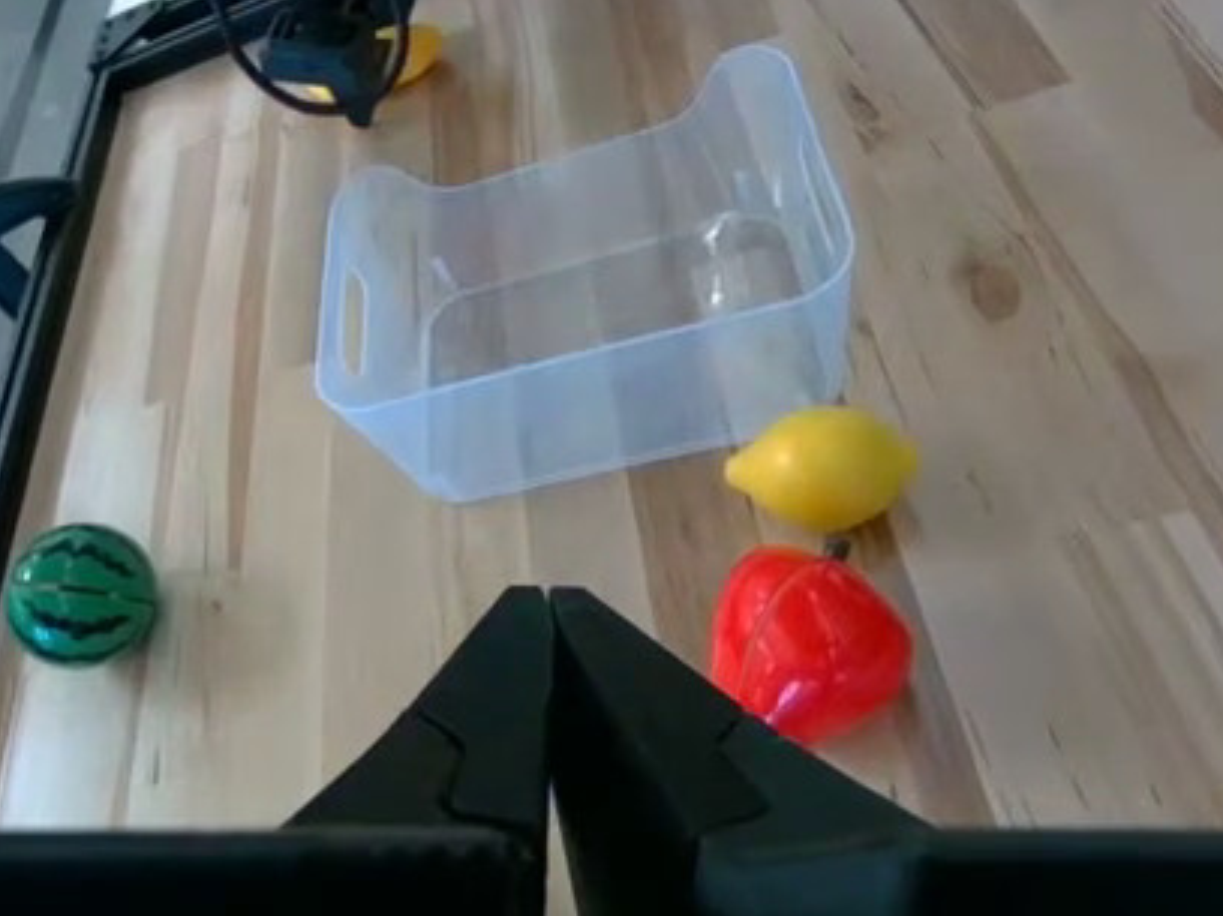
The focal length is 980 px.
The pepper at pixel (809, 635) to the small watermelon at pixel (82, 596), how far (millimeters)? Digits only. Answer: 284
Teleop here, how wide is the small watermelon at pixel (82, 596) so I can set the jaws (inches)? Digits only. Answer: 2.3
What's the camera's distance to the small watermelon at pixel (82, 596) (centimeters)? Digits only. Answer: 40.1
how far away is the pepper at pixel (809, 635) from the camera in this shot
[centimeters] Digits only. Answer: 29.3
